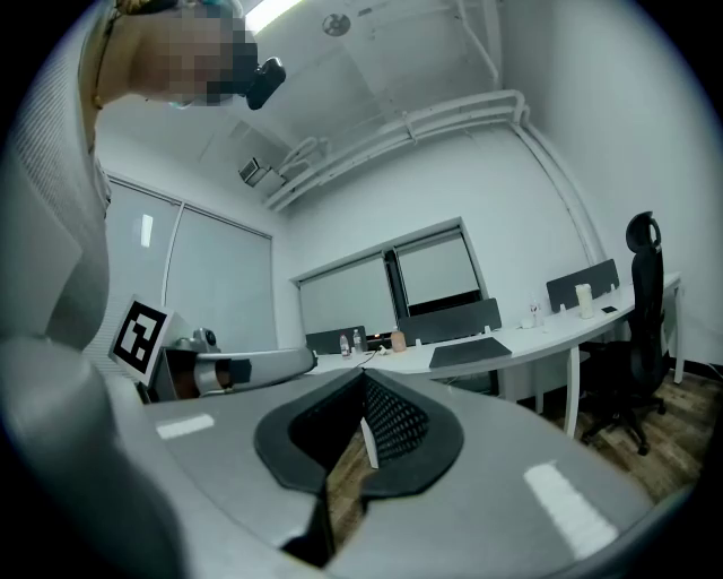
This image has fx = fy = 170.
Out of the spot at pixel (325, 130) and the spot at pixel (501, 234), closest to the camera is the spot at pixel (501, 234).
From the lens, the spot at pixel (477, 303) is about 1.15 m away.
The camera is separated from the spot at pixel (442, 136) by 1.52 m.
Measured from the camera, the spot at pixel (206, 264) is 1.29 m away.
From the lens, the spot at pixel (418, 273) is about 1.65 m away.
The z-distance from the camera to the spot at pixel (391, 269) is 1.81 m.
